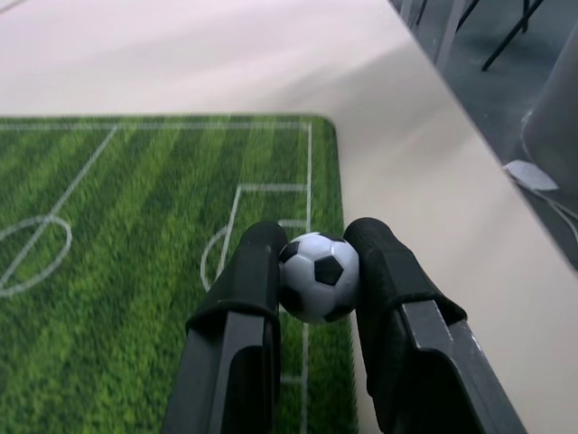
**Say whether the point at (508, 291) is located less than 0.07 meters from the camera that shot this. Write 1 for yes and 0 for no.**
0

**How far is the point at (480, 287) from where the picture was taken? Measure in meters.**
0.119 meters.

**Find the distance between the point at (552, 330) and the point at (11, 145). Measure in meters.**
0.285 meters.

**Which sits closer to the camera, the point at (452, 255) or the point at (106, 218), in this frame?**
The point at (452, 255).

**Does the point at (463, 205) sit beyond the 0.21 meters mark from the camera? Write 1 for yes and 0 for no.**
0

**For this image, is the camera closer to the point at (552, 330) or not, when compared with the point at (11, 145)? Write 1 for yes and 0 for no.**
1

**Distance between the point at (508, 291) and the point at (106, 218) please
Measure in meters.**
0.161 meters.

